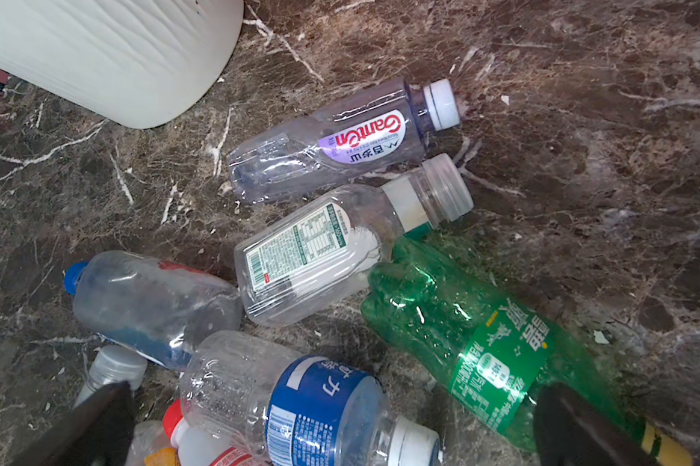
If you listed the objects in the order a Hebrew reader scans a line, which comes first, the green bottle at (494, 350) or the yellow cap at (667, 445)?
the yellow cap

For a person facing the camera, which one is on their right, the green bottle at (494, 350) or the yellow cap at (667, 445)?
the green bottle

